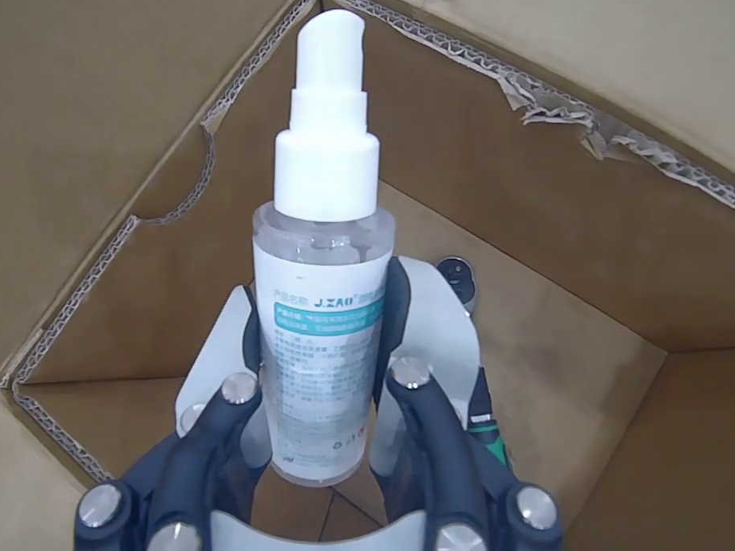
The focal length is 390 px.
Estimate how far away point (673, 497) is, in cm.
19.8
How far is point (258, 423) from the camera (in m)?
0.084
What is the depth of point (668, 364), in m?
0.263
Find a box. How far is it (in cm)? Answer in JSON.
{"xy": [611, 83], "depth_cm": 14.9}
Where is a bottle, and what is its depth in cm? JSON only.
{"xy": [324, 238], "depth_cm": 9.2}
